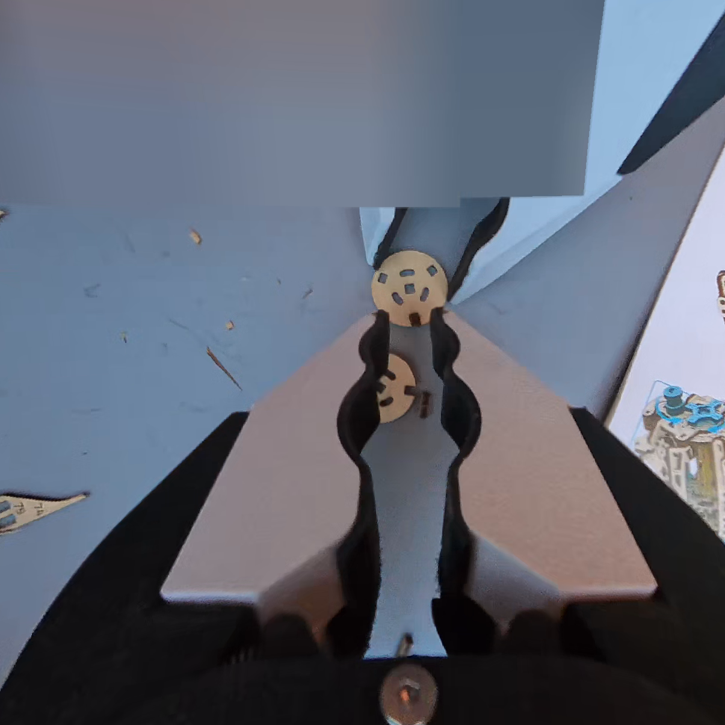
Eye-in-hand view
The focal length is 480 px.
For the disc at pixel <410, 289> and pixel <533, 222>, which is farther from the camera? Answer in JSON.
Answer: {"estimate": "disc at pixel <410, 289>"}
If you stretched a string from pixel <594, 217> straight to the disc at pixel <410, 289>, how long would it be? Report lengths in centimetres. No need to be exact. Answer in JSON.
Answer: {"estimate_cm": 7}
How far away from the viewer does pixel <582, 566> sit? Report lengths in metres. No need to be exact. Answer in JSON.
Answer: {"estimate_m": 0.06}
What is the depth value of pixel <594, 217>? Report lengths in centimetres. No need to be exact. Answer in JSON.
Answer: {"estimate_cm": 16}
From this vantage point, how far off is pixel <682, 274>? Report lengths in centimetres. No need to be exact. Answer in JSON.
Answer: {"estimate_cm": 16}
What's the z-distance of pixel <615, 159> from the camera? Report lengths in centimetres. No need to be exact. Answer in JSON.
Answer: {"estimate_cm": 11}
